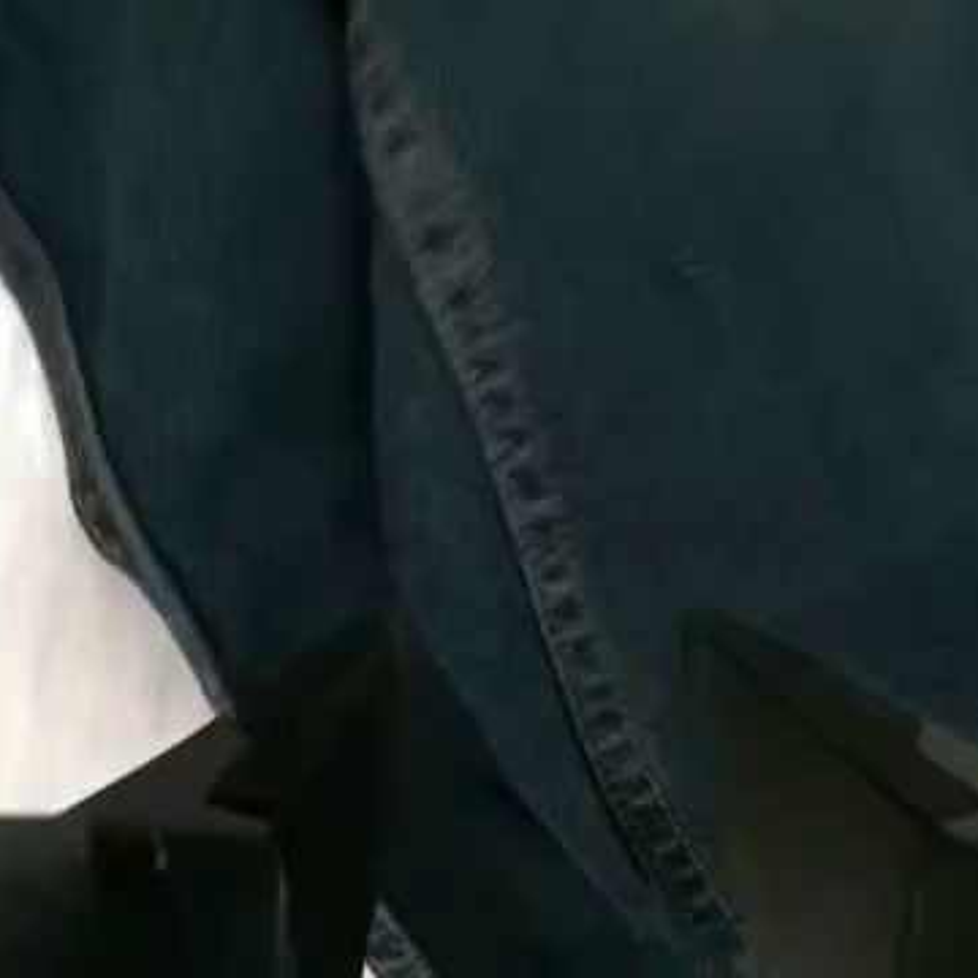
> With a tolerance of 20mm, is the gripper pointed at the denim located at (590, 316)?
No.
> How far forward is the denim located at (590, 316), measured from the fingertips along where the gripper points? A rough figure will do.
Roughly 10cm.
